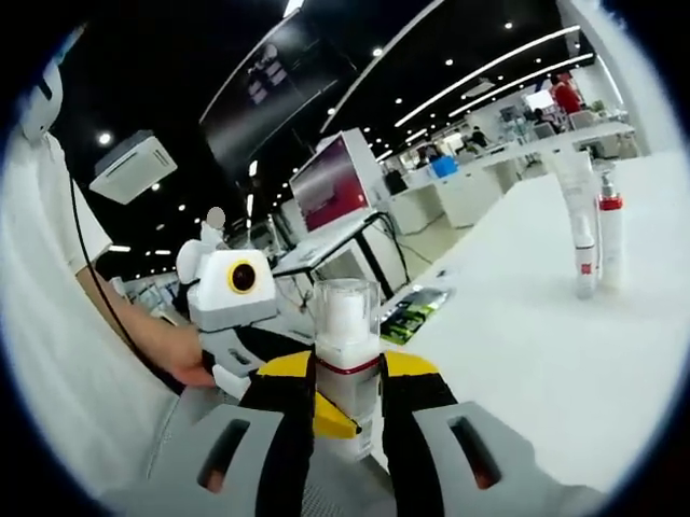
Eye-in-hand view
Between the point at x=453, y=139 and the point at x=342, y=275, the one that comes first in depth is the point at x=342, y=275.
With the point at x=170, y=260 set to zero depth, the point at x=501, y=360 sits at -423 cm.
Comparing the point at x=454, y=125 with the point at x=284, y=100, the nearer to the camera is the point at x=284, y=100.
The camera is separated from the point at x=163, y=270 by 455 cm.
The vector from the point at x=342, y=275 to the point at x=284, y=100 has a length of 189 cm.
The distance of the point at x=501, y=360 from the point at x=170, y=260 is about 623 cm.
